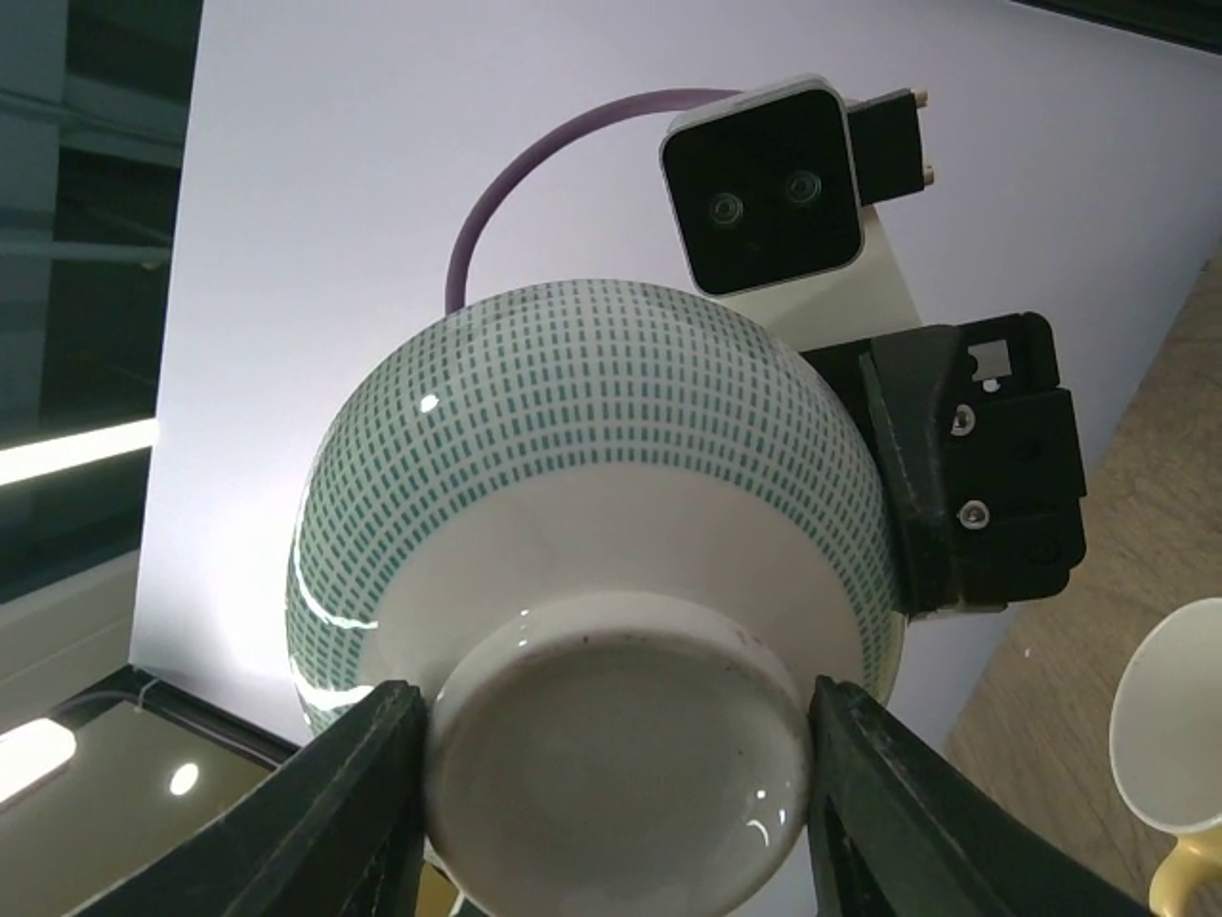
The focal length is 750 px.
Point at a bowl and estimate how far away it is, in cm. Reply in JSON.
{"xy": [592, 516], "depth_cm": 9.6}
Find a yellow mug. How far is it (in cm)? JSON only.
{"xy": [1165, 736], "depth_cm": 27.2}
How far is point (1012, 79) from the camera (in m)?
0.600
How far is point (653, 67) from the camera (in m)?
0.664
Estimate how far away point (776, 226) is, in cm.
17.6
